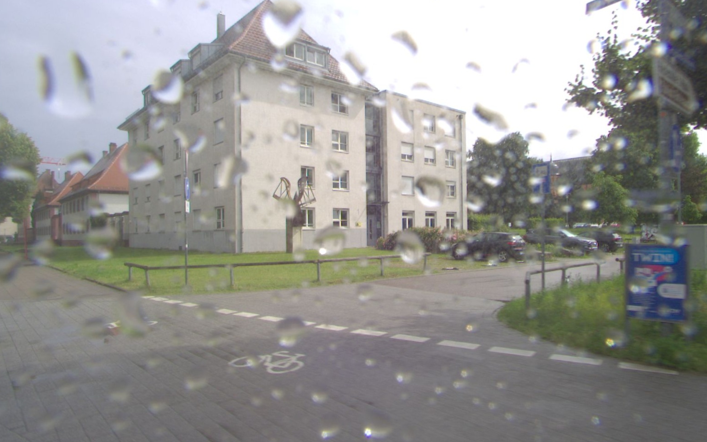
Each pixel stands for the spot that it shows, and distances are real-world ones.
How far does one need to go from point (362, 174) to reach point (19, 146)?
22.9 m

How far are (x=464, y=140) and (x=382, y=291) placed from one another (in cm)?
3396

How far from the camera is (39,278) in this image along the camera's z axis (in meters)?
16.9

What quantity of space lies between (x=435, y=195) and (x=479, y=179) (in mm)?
36551

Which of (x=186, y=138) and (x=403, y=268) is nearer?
(x=403, y=268)

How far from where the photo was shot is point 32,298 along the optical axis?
1150cm

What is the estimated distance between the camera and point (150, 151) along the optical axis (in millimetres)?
40478

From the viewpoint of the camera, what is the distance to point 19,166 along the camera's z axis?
95.9ft

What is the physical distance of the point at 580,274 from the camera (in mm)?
10743

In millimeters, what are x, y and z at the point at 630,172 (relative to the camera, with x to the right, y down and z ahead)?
(44838, -7637, 71663)

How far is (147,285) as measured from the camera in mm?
12052

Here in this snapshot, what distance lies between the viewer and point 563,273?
9987 millimetres

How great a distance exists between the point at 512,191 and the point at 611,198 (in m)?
37.1

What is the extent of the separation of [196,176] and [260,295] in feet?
79.2

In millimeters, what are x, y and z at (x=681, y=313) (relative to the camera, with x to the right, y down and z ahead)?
(3801, 1030, 5105)

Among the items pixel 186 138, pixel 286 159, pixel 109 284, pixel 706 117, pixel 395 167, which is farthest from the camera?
pixel 395 167

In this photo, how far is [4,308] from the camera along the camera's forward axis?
9.85 metres

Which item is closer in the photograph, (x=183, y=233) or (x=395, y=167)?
(x=183, y=233)

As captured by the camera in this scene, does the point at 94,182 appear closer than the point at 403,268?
No

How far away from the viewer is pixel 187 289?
39.2 feet

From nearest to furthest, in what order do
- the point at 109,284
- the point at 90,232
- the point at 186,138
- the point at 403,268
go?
the point at 109,284, the point at 403,268, the point at 186,138, the point at 90,232

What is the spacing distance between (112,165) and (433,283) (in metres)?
60.6

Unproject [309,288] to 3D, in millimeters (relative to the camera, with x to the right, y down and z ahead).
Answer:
(-1178, 1770, 12251)
